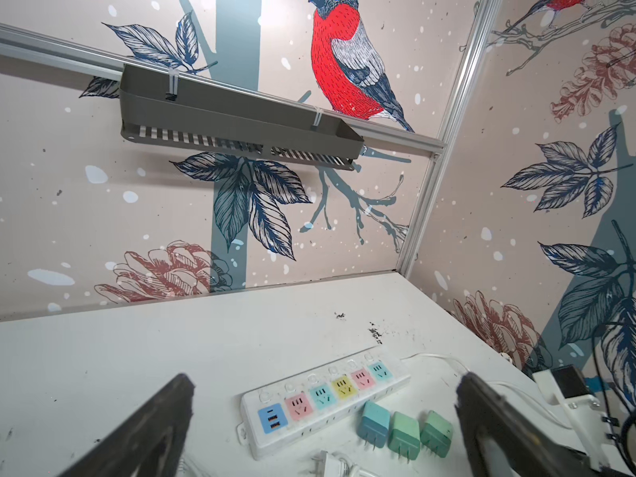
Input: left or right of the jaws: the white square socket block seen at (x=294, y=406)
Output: left
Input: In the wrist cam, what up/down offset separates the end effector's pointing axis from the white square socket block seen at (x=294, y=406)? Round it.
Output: down 31cm
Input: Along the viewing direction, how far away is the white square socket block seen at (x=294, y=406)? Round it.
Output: 40cm
